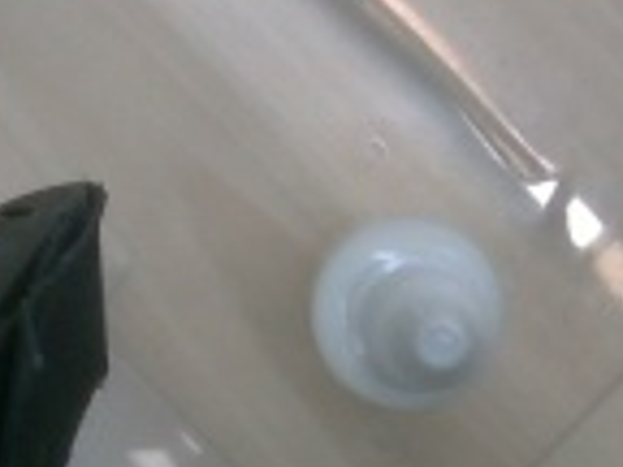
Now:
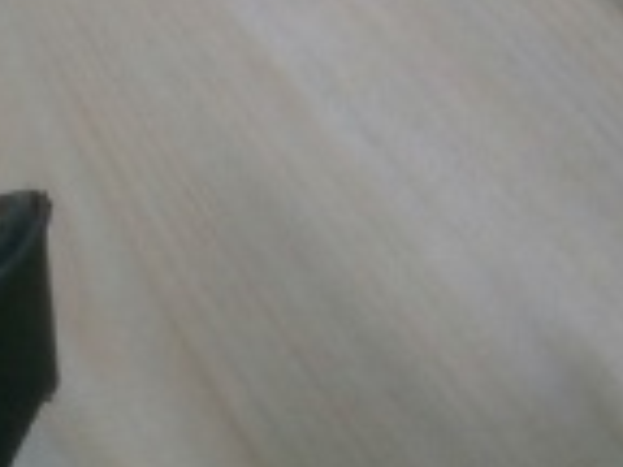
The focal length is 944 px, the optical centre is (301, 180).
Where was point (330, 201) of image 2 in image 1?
out of view
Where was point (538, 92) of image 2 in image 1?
out of view
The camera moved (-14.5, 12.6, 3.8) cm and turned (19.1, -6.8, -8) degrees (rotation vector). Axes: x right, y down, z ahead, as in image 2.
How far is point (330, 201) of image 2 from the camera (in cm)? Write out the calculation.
In image 1: out of view, so can't triangulate
Estimated depth ≈ 13.8 cm
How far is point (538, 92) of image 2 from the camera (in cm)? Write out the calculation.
In image 1: out of view, so can't triangulate
Estimated depth ≈ 14.3 cm
